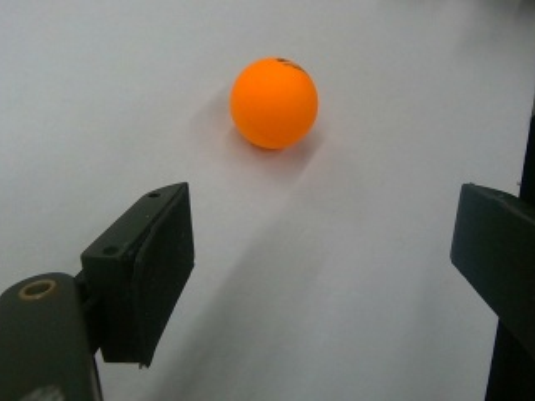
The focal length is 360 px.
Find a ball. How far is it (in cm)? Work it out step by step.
Position in the image: (273, 101)
Endpoints: (274, 57), (274, 149)
Size in the image = 149 - 57 = 92 px
Real size: about 3.9 cm
Distance = focal length * real size / size in the image = 360 * 3.9 / 92 = 15.3 cm
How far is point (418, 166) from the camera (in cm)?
19.1
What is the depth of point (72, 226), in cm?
14.4
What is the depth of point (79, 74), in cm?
18.0
